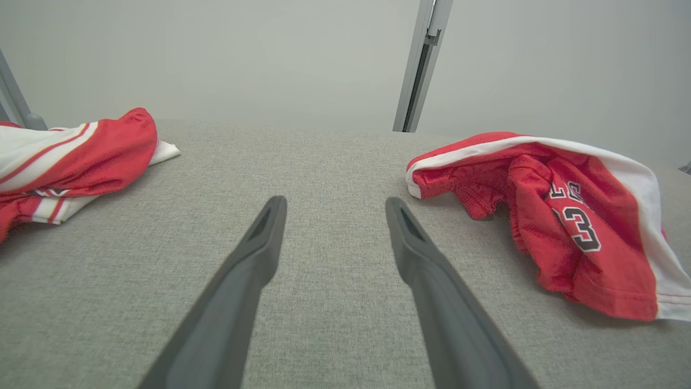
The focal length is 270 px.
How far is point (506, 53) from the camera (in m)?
0.65
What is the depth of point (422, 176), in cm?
24.3
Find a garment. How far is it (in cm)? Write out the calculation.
Position in the image: (579, 192)
Endpoints: (538, 272), (586, 145)
Apparent size = √((586 - 538)² + (272 - 145)²) = 136 px
Actual size ≈ 9.7 cm
Distance from the camera = focal length × actual size / apparent size = 270 × 9.7 / 136 = 19.3 cm
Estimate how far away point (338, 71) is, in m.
0.65
